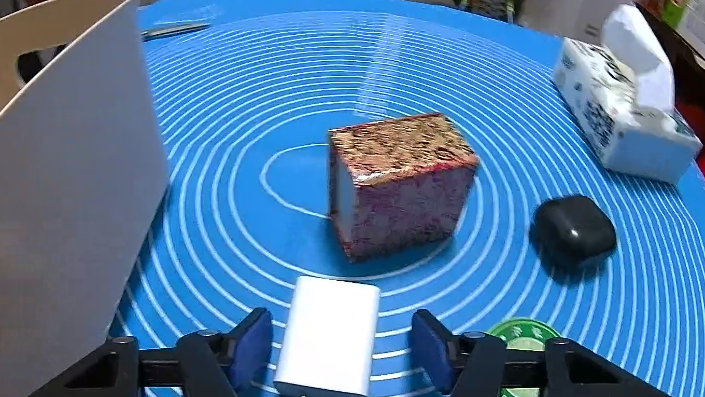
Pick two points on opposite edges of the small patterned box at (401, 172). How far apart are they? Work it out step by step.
Actual size: about 6.0 cm
Opposite edges: (392, 120), (414, 244)
Size in the image = sqrt((414 - 392)^2 + (244 - 120)^2) = 126 px
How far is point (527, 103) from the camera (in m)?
0.29
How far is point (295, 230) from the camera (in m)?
0.20
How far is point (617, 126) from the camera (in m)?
0.22
